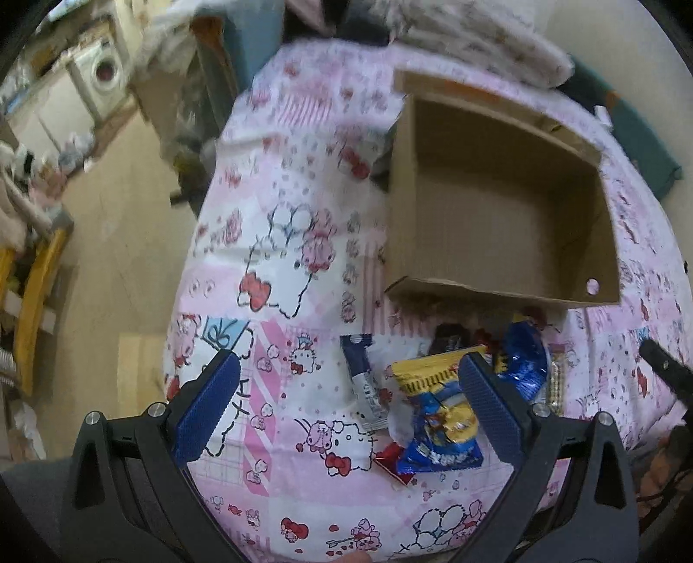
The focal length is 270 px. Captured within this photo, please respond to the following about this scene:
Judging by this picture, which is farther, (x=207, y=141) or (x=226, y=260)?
(x=207, y=141)

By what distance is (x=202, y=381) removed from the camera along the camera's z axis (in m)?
0.08

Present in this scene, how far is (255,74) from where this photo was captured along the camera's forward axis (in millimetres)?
404

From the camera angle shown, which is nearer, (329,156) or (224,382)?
(224,382)

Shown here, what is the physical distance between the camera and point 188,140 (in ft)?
1.57

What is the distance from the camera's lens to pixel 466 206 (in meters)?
0.29

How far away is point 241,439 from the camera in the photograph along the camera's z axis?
19.2cm

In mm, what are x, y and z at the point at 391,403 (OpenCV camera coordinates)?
(38, 111, 216)

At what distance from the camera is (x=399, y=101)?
1.401 ft

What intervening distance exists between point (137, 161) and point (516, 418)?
64.16 inches

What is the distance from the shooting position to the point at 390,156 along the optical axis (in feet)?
1.00

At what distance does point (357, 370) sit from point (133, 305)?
0.88 meters

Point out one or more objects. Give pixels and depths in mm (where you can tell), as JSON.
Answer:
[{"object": "yellow-and-blue packet", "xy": [438, 415], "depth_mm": 172}, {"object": "dark blue stick packet", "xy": [364, 376], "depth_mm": 213}, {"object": "pink cartoon-print bedsheet", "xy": [294, 277], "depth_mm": 262}, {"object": "wooden floor", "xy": [116, 242]}, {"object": "washing machine", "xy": [103, 73]}]

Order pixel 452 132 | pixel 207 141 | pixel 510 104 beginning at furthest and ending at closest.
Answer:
pixel 207 141 → pixel 510 104 → pixel 452 132

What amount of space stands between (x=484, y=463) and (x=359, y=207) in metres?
0.32

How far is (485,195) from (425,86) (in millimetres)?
201

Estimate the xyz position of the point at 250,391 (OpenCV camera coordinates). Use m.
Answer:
(-0.089, 0.103, 0.215)

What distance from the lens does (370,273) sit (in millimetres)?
274
